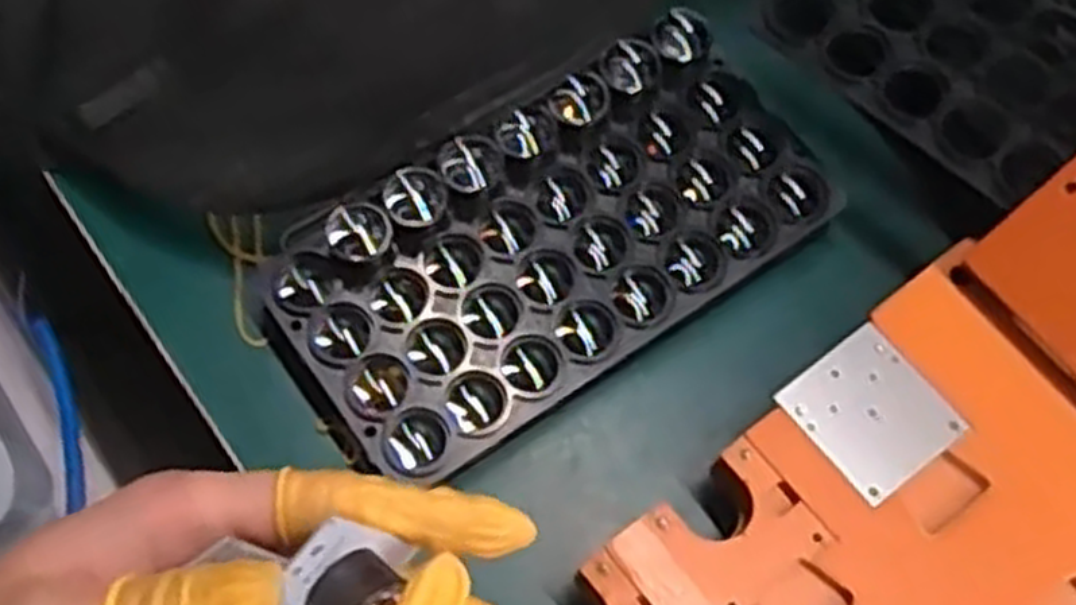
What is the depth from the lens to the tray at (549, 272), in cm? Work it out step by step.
Edge pixels: (301, 394), (759, 96)
True size across the view ≈ 19.6 cm
Size in the image = √((759 − 301)² + (394 − 96)²) = 546 px
Focal length ≈ 1080 px
Depth = focal length × true size / size in the image = 1080 × 19.6 / 546 = 38.8 cm
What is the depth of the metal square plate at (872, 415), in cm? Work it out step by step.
Edge pixels: (822, 358), (923, 470)
True size across the view ≈ 5.0 cm
Size in the image = √((923 − 822)² + (470 − 358)²) = 151 px
Depth = focal length × true size / size in the image = 1080 × 5.0 / 151 = 35.8 cm
